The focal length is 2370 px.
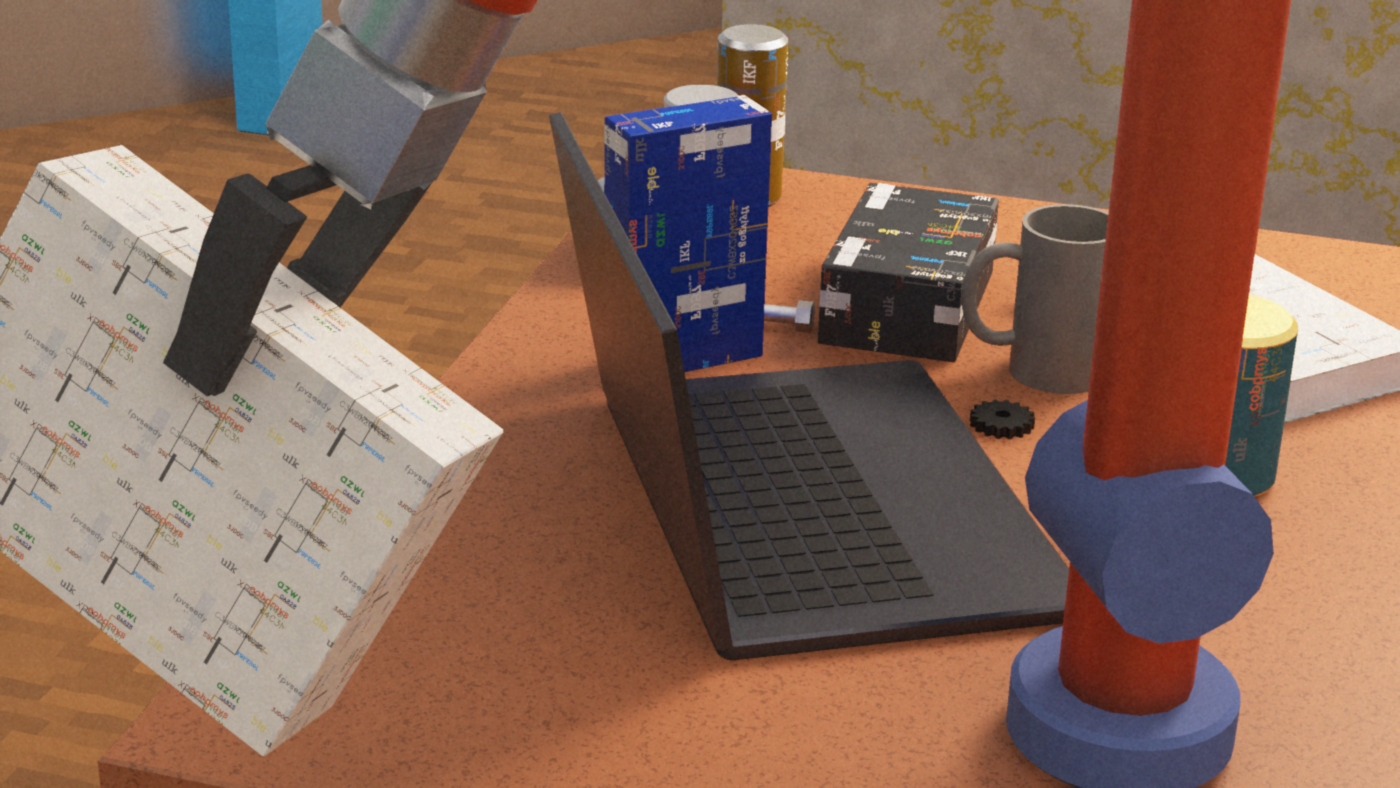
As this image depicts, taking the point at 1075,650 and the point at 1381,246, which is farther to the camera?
the point at 1381,246

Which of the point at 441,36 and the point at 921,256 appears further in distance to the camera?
the point at 921,256

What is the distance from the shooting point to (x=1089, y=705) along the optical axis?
1171mm

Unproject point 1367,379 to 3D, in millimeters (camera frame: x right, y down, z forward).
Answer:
(438, -10, 1553)

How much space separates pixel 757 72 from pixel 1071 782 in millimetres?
756

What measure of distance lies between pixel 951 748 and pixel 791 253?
626 millimetres

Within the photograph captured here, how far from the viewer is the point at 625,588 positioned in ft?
4.35

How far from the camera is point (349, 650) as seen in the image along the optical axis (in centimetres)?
100.4

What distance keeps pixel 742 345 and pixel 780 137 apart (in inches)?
11.03

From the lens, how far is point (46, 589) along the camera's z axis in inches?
107.59

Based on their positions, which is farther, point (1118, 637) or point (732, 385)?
point (732, 385)

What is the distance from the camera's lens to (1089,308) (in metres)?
1.53

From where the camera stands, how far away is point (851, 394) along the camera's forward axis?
1520mm

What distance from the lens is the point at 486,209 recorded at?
12.409ft

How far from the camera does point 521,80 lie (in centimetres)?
433.5

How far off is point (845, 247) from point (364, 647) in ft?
2.19

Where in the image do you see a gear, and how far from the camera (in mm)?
[1002, 419], 1503 mm

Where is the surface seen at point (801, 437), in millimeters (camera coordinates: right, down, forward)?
(63, 27, 1464)
